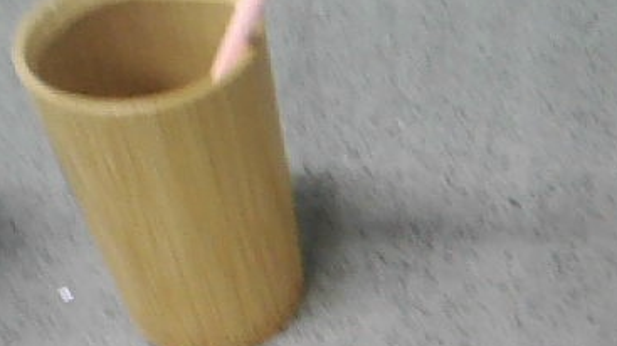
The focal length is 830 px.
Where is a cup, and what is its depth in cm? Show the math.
Pixel: (172, 155)
Opposite edges: (79, 202), (276, 110)
Span in the image = sqrt((276 - 79)^2 + (202 - 110)^2) = 217 px
Physical span ≈ 7.5 cm
Depth = focal length * physical span / span in the image = 830 * 7.5 / 217 = 28.7 cm
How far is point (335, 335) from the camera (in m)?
0.355
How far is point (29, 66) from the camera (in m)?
0.266
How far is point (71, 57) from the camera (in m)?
0.295
